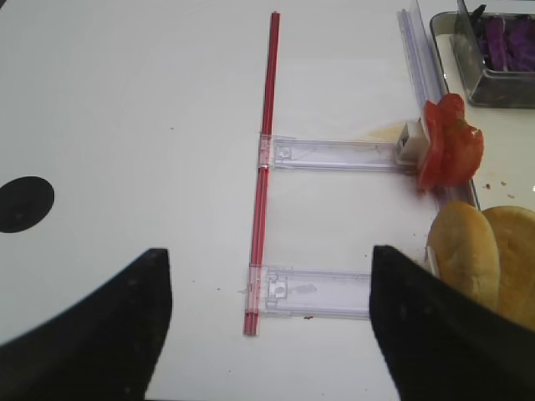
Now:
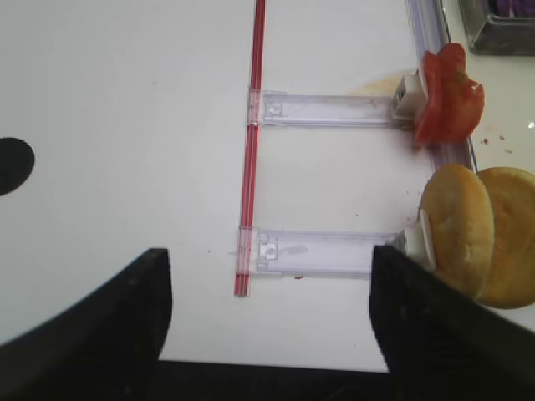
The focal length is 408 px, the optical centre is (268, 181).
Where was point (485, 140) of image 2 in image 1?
[487, 185]
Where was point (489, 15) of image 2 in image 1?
[484, 69]
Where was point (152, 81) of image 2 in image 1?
[169, 128]
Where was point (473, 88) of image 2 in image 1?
[472, 133]
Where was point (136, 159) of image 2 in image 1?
[151, 198]
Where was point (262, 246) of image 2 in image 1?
[272, 285]
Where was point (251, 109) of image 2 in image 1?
[262, 152]
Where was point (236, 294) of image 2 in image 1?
[245, 333]
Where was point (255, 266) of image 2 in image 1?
[264, 305]
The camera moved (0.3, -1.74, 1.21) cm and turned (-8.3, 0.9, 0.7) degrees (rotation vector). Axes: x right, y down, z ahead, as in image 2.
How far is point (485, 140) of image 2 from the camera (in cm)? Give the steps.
In image 1: (487, 185)
Lens distortion: small
Without the rotation = (487, 185) rotated by (8.3, -0.9, -0.7) degrees = (481, 123)
Disparity in y = 123 − 140 = -17 px
Pixels from centre = 123 − 181 = -58 px
Depth = (focal length × move down − pixels from centre × move ahead) ÷ disparity = (408 × (-1.74) − (-58) × 1.21) ÷ (-17) = (-709.92 − (-70.18)) ÷ (-17) = -639.74 ÷ (-17) = 37.6 cm
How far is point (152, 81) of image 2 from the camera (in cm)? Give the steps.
In image 1: (169, 128)
Lens distortion: small
Without the rotation = (169, 128) rotated by (8.3, -0.9, -0.7) degrees = (158, 67)
Disparity in y = 67 − 81 = -14 px
Pixels from centre = 67 − 181 = -114 px
Depth = (focal length × move down − pixels from centre × move ahead) ÷ disparity = (408 × (-1.74) − (-114) × 1.21) ÷ (-14) = (-709.92 − (-137.94)) ÷ (-14) = -571.98 ÷ (-14) = 40.9 cm
